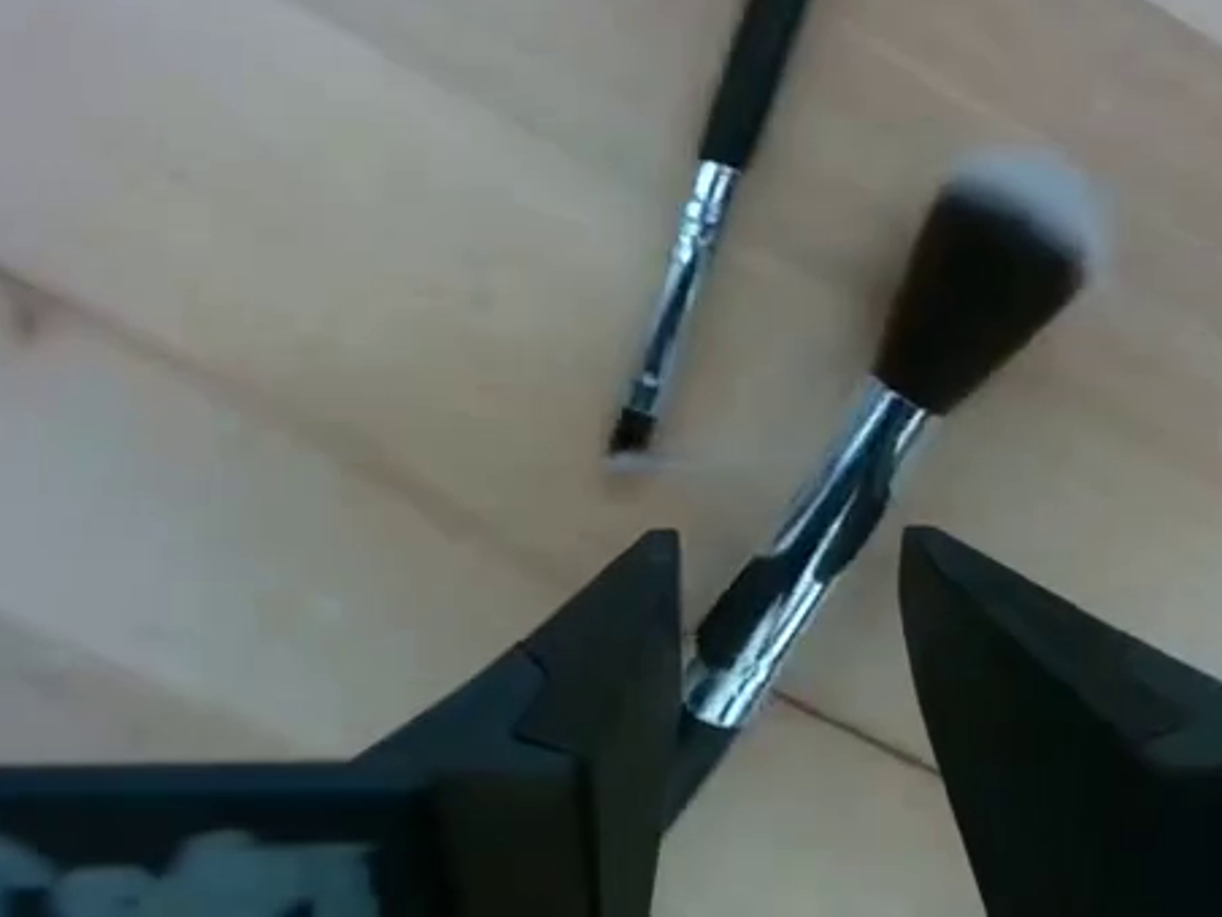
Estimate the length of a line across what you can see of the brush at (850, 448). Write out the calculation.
Physical size ≈ 7.3 cm
Edges: (696, 650), (1068, 165)
Apparent size = √((1068 − 696)² + (650 − 165)²) = 611 px
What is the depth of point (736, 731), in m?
0.115
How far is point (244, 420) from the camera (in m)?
0.110
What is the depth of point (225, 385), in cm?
10.9
